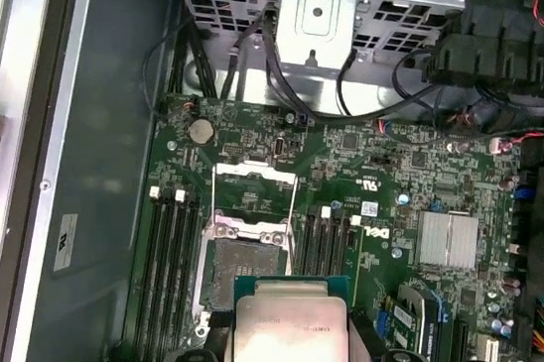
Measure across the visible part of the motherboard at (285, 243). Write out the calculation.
Physical size ≈ 30.3 cm
Endpoints: (138, 228), (509, 266)
Size in the image = √((509 - 138)² + (266 - 228)²) = 373 px
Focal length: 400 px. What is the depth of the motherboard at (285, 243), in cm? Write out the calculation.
Distance from the camera = focal length · physical size / size in the image = 400 · 30.3 / 373 = 32.5 cm
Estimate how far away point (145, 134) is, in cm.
31.5
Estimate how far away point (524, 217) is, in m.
0.313
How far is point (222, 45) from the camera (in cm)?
35.3
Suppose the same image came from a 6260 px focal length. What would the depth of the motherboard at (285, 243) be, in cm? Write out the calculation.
Distance from the camera = focal length · physical size / size in the image = 6260 · 30.3 / 373 = 508.5 cm
